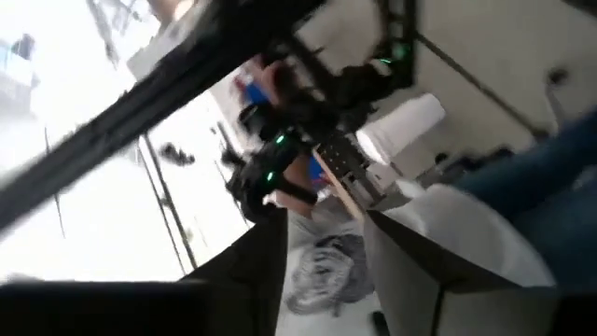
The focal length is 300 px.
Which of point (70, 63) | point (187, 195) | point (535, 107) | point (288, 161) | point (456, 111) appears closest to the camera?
point (288, 161)

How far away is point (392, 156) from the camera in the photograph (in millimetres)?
2210

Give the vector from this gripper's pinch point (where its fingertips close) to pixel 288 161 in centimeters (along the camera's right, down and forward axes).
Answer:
(-2.7, -3.2, 39.4)

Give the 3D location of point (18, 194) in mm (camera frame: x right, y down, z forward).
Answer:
(-268, 24, 286)

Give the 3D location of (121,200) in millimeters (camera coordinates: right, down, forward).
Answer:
(-2030, 356, 3445)

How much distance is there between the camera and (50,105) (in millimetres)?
2785

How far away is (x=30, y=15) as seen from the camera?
280.4 centimetres

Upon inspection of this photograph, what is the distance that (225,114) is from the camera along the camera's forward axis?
6020mm

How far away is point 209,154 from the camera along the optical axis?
5188 mm

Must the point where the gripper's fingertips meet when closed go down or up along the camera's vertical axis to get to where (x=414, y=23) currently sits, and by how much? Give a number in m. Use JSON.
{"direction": "up", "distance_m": 0.214}

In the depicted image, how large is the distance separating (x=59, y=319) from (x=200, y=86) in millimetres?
275

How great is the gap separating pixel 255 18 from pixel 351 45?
2.78 metres

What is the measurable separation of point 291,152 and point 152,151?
2.79 m

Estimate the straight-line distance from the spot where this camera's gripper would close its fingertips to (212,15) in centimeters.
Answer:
22.7

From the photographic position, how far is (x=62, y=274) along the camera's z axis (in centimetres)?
241.5

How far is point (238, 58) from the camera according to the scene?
0.926 ft

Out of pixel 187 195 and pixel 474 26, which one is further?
pixel 187 195

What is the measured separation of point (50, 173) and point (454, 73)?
201.7 centimetres

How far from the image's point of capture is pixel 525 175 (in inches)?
29.67

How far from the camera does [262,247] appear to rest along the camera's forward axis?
0.07 meters

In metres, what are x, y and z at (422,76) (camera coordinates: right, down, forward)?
(0.890, -0.671, 2.169)

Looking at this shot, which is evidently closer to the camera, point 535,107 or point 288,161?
point 288,161

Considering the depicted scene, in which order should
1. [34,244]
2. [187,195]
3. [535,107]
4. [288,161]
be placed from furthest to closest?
[187,195] → [34,244] → [535,107] → [288,161]

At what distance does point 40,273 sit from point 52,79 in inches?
69.61

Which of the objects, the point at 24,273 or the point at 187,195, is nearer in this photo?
the point at 24,273

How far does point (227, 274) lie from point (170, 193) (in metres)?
2.90

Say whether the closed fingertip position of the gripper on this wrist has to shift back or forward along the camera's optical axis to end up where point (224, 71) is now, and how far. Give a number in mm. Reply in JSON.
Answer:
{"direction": "forward", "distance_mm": 175}
